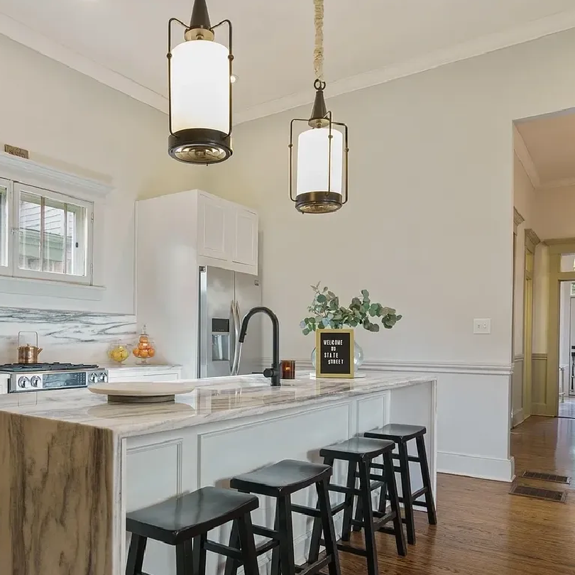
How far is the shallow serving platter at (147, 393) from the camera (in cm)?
180.4
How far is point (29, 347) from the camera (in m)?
3.99
